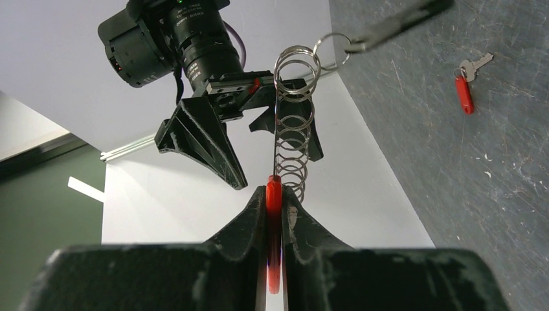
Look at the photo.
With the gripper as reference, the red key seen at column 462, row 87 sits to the right.
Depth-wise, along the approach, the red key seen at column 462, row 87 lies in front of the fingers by 0.191 m.
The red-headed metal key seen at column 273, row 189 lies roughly 0.025 m from the fingertips.
